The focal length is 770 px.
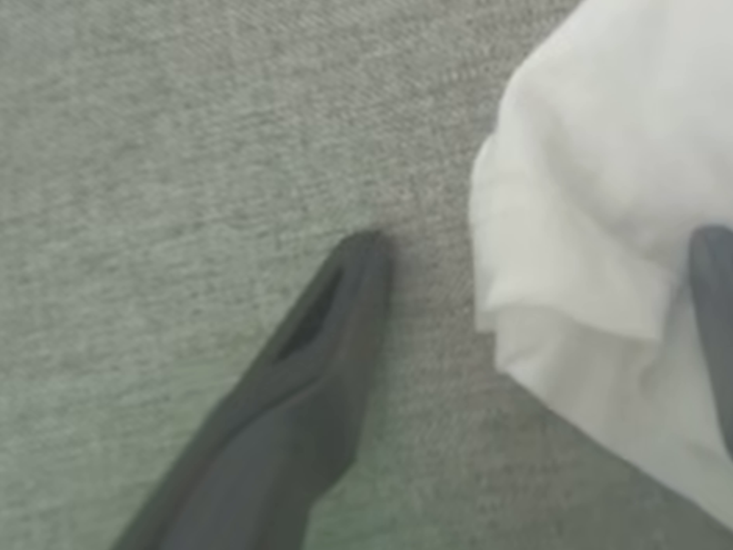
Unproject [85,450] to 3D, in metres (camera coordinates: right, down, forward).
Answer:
(-0.037, 0.023, 0.118)

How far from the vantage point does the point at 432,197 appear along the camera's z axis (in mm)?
101

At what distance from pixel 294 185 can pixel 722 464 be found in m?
0.066

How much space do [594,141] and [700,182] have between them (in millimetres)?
15

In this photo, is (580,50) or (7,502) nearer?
(580,50)

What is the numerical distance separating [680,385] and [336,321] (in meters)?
0.042

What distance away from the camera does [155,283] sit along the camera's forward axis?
115 millimetres

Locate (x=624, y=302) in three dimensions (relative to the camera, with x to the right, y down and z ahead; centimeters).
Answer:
(3.2, 0.4, 9.3)

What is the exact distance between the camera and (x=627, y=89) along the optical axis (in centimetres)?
9.2

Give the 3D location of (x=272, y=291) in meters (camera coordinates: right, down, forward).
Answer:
(-0.012, 0.002, 0.109)

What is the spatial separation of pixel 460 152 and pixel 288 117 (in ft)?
0.082

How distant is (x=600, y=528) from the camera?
92 mm

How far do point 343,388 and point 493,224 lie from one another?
2.8 cm

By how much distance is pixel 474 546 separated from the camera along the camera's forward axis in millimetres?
98

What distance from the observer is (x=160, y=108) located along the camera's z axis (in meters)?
0.117

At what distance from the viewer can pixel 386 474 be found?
0.102m

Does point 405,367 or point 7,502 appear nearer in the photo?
point 405,367

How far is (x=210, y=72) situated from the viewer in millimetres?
114

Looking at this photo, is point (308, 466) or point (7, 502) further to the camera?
point (7, 502)

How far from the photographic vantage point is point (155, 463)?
0.373ft

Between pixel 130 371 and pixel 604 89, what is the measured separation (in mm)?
74
